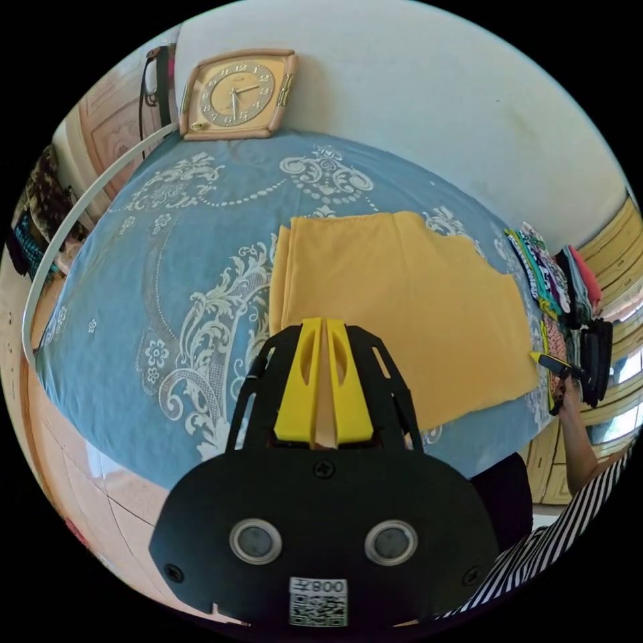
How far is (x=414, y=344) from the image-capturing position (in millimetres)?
270

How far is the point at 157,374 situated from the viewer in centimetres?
18.3

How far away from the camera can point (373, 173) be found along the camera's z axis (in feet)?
1.38

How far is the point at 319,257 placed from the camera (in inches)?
10.82

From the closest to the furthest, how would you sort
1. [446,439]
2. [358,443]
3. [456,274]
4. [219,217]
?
[358,443], [446,439], [219,217], [456,274]

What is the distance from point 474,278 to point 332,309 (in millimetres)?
382

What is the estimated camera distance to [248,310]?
0.23 meters

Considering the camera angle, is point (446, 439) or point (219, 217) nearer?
point (446, 439)

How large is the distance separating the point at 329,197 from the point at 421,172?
498 mm

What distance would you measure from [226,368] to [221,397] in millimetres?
36

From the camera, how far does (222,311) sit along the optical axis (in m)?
0.23

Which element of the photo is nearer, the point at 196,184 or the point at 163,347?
the point at 163,347

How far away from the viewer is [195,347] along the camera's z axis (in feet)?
0.68

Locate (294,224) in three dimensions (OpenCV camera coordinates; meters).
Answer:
(-0.046, -0.163, 0.273)

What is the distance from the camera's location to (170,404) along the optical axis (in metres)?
0.17

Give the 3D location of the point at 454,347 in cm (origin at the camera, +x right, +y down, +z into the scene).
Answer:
(23.5, 3.8, 28.6)

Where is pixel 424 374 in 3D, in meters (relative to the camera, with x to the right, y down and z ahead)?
(0.155, 0.075, 0.257)

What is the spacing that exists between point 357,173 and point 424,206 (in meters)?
0.21

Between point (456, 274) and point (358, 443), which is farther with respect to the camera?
point (456, 274)

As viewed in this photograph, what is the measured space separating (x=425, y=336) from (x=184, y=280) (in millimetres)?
388

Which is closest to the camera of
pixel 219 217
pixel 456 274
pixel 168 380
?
pixel 168 380

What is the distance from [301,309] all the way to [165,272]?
0.23 metres

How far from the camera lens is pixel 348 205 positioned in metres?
0.35
